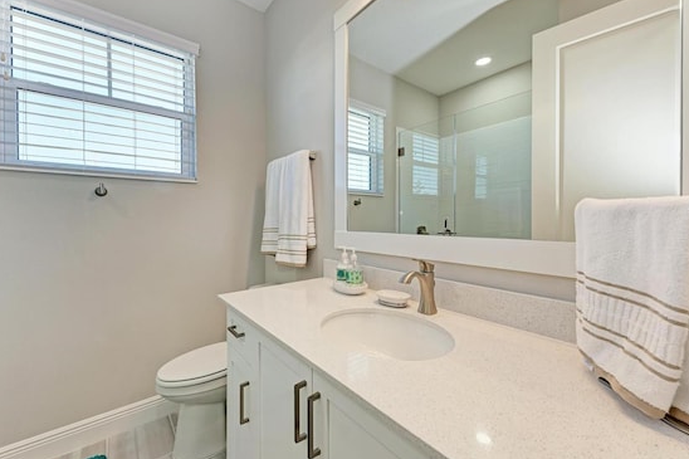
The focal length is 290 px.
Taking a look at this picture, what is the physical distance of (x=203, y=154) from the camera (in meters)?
1.74

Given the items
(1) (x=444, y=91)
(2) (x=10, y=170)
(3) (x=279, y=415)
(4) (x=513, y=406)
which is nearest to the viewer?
(4) (x=513, y=406)

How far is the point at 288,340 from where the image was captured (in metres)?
0.76

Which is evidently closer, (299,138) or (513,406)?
(513,406)

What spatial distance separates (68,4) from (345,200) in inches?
65.4

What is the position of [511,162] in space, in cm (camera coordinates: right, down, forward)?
(47, -19, 83)

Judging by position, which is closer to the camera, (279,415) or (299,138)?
(279,415)

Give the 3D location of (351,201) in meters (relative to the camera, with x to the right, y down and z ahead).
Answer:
(0.03, -0.14, 1.35)

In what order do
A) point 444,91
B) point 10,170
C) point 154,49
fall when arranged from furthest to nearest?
1. point 154,49
2. point 10,170
3. point 444,91

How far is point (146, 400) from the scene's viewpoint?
161cm

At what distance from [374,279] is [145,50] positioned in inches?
70.4

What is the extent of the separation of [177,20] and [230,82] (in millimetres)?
418

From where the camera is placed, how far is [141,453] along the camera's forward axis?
4.68 feet

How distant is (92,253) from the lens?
1434 mm

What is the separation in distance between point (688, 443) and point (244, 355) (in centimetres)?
100

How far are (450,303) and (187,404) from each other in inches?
50.8

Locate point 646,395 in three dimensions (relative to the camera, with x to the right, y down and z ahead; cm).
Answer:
(45, 25, 46)

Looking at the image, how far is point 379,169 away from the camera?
4.18 ft

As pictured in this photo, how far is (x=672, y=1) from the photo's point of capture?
583 mm

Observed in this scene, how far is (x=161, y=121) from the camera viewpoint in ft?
5.31

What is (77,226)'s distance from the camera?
1388 millimetres

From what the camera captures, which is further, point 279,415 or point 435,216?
point 435,216

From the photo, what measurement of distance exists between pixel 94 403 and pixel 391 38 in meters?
2.27
